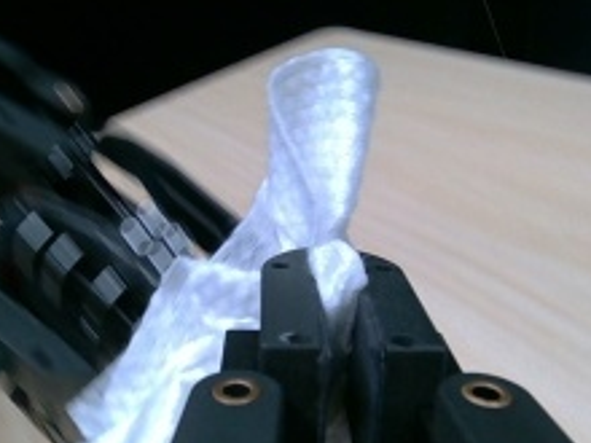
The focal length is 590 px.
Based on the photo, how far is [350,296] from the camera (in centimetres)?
9.1

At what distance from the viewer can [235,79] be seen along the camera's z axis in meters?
0.588

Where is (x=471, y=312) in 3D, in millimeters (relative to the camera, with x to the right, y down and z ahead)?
(82, 43, 276)

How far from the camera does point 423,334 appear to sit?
0.076 meters

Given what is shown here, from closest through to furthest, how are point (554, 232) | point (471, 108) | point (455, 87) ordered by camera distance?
point (554, 232)
point (471, 108)
point (455, 87)

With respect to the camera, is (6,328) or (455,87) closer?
(6,328)

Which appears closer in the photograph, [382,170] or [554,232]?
[554,232]

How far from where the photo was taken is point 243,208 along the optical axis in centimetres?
38.4

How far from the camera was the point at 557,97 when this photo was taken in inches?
17.53

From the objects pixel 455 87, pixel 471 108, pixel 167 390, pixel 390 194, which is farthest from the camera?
pixel 455 87

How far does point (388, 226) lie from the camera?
1.124 ft

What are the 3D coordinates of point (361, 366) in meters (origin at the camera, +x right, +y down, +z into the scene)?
(0.009, 0.021, 0.082)

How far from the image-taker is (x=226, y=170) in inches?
17.01

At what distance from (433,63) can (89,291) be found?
1.533 feet

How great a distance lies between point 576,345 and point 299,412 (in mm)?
216

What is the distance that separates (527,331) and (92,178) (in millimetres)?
199

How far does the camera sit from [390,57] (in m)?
0.568

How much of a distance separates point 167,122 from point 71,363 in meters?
0.421

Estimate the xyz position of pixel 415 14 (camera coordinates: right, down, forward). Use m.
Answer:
(0.279, -0.486, 1.417)

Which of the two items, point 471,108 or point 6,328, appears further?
point 471,108

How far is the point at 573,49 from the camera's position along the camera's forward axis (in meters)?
1.543

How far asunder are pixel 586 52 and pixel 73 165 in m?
1.642

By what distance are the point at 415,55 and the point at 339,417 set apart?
51.9cm
